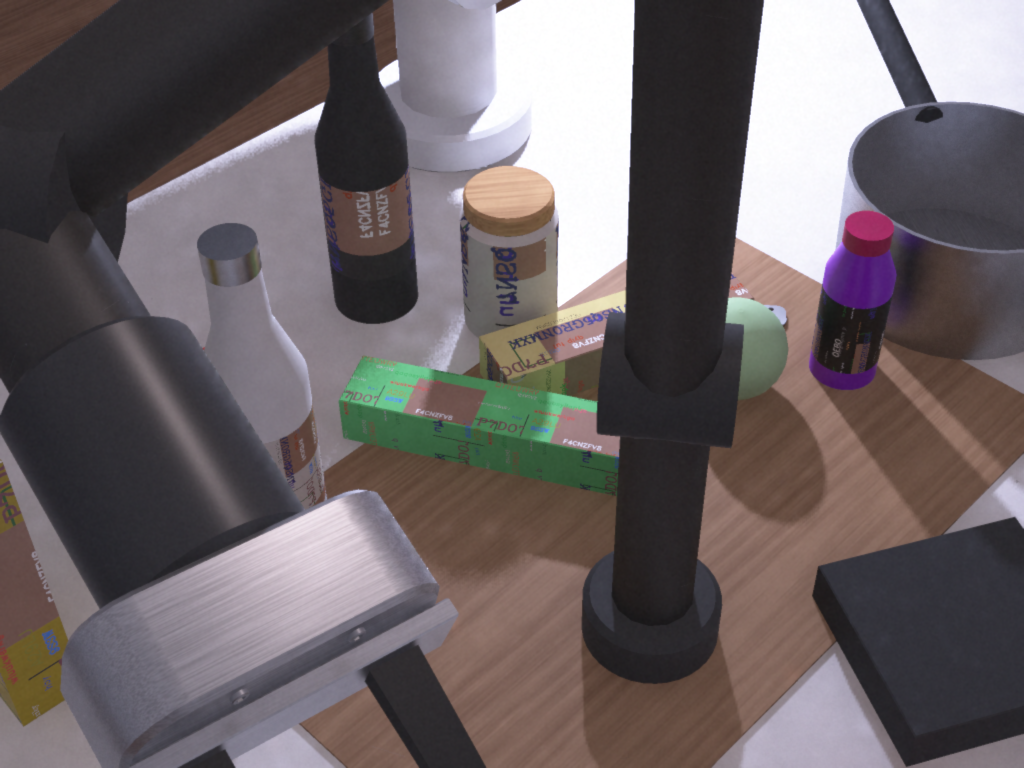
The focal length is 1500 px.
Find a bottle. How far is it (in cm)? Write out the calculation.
Location: (365, 186)
Edge pixels: (319, 175), (408, 164)
Size in the image = sqrt((408 - 319)^2 + (175 - 164)^2) = 90 px
Real size ≈ 5.9 cm
Depth = focal length * real size / size in the image = 1500 * 5.9 / 90 = 98.3 cm
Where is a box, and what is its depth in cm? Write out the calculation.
Location: (935, 636)
Edge pixels: (912, 542), (965, 749)
Size in the image = sqrt((965 - 912)^2 + (749 - 542)^2) = 214 px
Real size ≈ 12.4 cm
Depth = focal length * real size / size in the image = 1500 * 12.4 / 214 = 86.9 cm
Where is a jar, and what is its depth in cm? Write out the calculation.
Location: (508, 248)
Edge pixels: (509, 166), (509, 326)
Size in the image = 326 - 166 = 160 px
Real size ≈ 10.6 cm
Depth = focal length * real size / size in the image = 1500 * 10.6 / 160 = 99.4 cm
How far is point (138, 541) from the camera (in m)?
0.382
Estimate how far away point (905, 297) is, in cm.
99.9
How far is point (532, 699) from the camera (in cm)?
82.8
